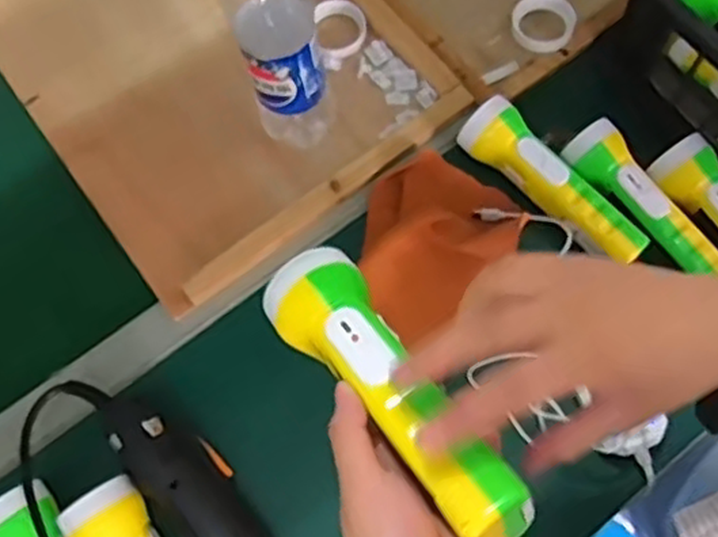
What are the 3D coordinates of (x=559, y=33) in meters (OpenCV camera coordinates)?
(0.176, -0.207, 0.659)

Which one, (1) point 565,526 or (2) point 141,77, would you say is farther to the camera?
(2) point 141,77

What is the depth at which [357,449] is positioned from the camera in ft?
1.115

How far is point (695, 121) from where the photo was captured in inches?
24.34

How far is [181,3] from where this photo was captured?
0.706 meters

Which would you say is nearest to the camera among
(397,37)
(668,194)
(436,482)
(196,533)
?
(436,482)

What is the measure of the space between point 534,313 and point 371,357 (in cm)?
8.6

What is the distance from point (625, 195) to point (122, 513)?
43.2cm

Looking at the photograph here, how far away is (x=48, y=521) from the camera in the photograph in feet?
1.779

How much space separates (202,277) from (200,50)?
0.217m

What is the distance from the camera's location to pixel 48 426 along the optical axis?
1.958 ft

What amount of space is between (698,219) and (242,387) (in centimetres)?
38.7

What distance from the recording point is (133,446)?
55.6 centimetres

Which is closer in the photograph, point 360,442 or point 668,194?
point 360,442

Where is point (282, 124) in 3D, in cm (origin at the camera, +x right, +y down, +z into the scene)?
(-6.3, -12.0, 63.9)

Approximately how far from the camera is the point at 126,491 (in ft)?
1.842

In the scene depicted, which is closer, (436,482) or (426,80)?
(436,482)

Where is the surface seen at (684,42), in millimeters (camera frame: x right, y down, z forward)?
(244, -169, 558)

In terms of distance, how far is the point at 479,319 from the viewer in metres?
0.314

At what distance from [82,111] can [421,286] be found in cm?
33.5

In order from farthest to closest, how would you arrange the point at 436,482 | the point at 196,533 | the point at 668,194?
the point at 668,194, the point at 196,533, the point at 436,482

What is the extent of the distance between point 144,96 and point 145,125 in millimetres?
29

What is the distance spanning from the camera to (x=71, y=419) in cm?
60.4
